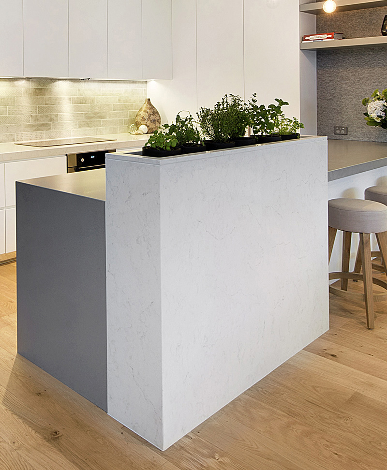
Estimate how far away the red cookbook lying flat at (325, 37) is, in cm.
410.2
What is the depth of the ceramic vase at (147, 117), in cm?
540.2
